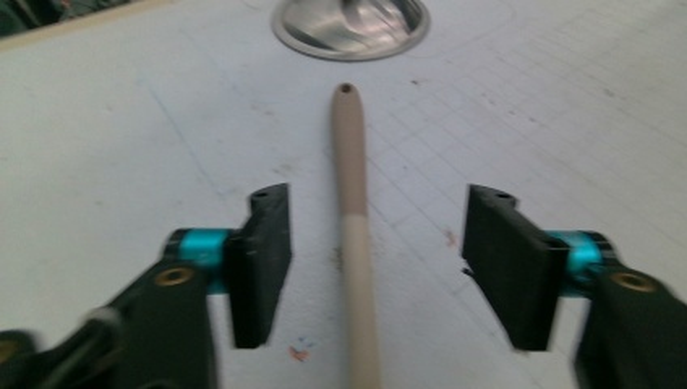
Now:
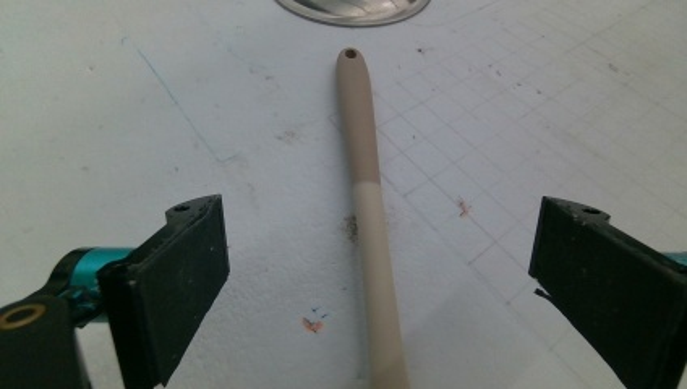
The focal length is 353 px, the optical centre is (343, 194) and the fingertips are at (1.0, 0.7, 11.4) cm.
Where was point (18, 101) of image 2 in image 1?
[43, 141]
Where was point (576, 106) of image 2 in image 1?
[569, 132]
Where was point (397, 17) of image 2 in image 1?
[394, 50]
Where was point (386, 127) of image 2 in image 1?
[378, 158]
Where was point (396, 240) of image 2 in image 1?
[382, 270]
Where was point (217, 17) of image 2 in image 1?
[225, 56]
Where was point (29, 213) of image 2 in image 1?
[48, 245]
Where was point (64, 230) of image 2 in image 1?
[78, 261]
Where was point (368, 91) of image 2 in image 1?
[361, 125]
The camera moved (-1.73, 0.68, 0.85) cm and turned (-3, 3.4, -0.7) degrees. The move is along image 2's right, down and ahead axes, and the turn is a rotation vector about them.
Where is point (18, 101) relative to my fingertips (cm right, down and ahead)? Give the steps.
Match in image 1: (43, 141)
Lens distortion: small, but there's too little parallax to triangulate reliably
Depth ≈ 21.7 cm
Right of the camera ≈ -20.2 cm
Down from the camera ≈ -5.8 cm
Offset = (right, down, depth) - fingertips = (-20.2, -5.8, 21.7) - (1.0, 0.7, 11.4) = (-21.2, -6.5, 10.3) cm
Between the fingers? no
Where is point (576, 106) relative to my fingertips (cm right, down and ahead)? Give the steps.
Match in image 1: (569, 132)
Lens distortion: small
Without the rotation = (569, 132) rotated by (3, -3.4, 0.7) degrees = (543, 118)
Disparity in x = 543 - 576 = -33 px
Pixels from centre = 543 - 343 = 200 px
Depth = (focal length × move right - pixels from centre × move ahead) / disparity = (353 × (-1.73) - 200 × 0.85) / (-33) = (-610.69 - 170) / (-33) = -780.69 / (-33) = 23.7 cm
Right of the camera ≈ 15.8 cm
Down from the camera ≈ -6.0 cm
Offset = (right, down, depth) - fingertips = (15.8, -6.0, 23.7) - (1.0, 0.7, 11.4) = (14.8, -6.7, 12.3) cm
Between the fingers? no
